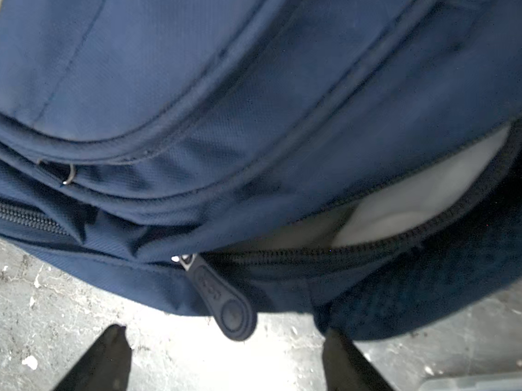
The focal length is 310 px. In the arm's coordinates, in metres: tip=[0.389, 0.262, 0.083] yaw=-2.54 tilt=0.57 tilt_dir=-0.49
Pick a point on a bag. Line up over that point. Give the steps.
Bag: pixel (88, 68)
Where the gripper would land: (263, 267)
Error right in the image: about -0.030 m
Error up in the image: about 0.074 m
Image right, in the arm's axes = (cos(yaw), sin(yaw)) = (cos(-2.54), sin(-2.54)) = (-0.824, -0.566)
Image up, in the arm's axes = (-sin(yaw), cos(yaw)) = (0.566, -0.824)
Move = error right * image right + error up * image up = -0.030 * (-0.824, -0.566) + 0.074 * (0.566, -0.824) = (0.067, -0.044) m
Target = tip + move = (0.389, 0.262) + (0.067, -0.044) = (0.456, 0.218) m
Distance to move = sqrt(0.067^2 + (-0.044)^2) = 0.080 m
Lined up before the move (within 0.02 m)? 0.080 >= 0.02, so no
